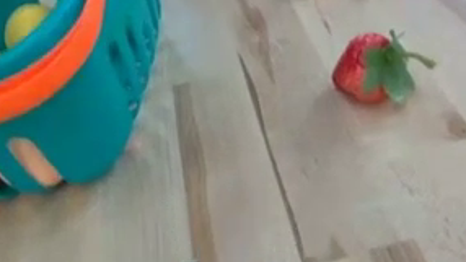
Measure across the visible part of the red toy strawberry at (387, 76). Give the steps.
Real size ≈ 3.8 cm
Edge pixels: (347, 46), (409, 93)
Apparent size = √((409 − 347)² + (93 − 46)²) = 78 px
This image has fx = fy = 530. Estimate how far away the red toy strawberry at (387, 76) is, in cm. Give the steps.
Distance from the camera = focal length × real size ÷ apparent size = 530 × 3.8 ÷ 78 = 25.8 cm
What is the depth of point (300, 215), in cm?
23.2
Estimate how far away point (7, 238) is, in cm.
28.0
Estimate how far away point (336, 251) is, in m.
0.21
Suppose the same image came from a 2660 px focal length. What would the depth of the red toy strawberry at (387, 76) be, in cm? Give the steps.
Distance from the camera = focal length × real size ÷ apparent size = 2660 × 3.8 ÷ 78 = 129.6 cm
